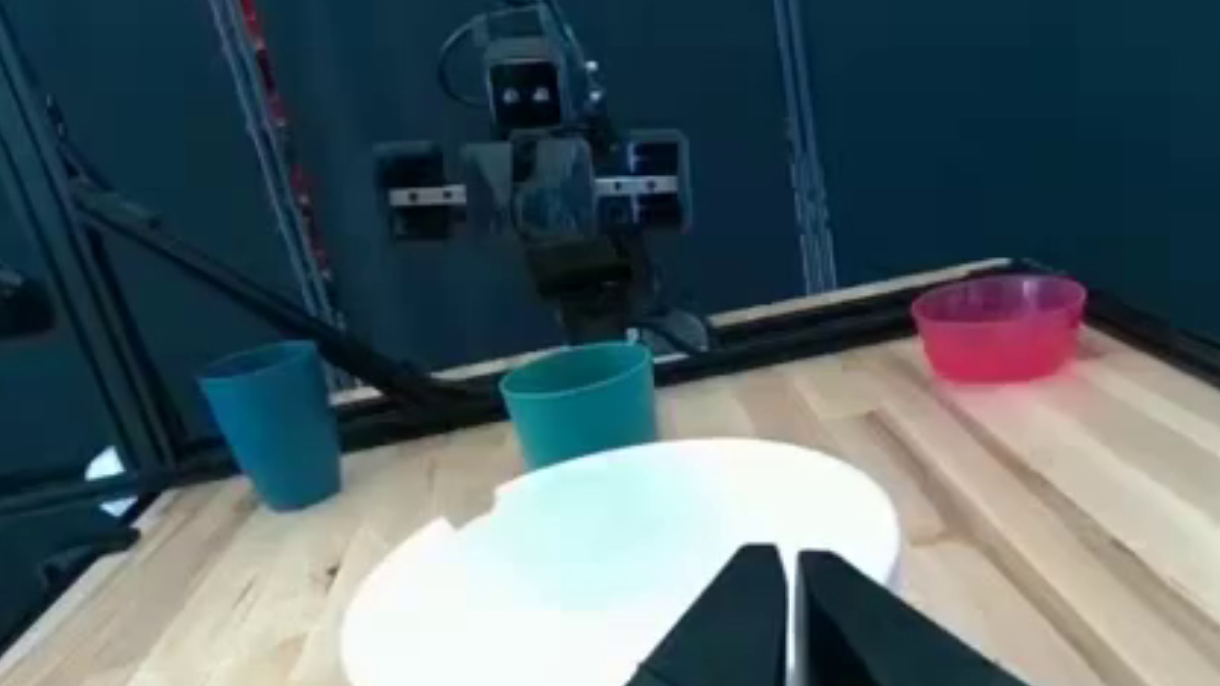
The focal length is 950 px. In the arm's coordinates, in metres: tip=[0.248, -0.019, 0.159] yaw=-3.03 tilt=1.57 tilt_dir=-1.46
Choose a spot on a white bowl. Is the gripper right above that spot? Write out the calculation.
White bowl: pixel (567, 555)
Where the gripper would land: below the picture
Gap right in the picture ≈ -0.079 m
Gap up in the picture ≈ 0.225 m
Picture right, in the arm's axes = (cos(yaw), sin(yaw)) = (cos(-3.03), sin(-3.03)) = (-0.994, -0.111)
Picture up, in the arm's axes = (-sin(yaw), cos(yaw)) = (0.111, -0.994)
Move = gap right · picture right + gap up · picture up = -0.079 · (-0.994, -0.111) + 0.225 · (0.111, -0.994) = (0.104, -0.215) m
Target = tip + move = (0.248, -0.019) + (0.104, -0.215) = (0.352, -0.234) m
Distance to move = √(0.104² + (-0.215)²) = 0.239 m
Lined up (within 0.02 m)? 0.239 ≥ 0.02, so no
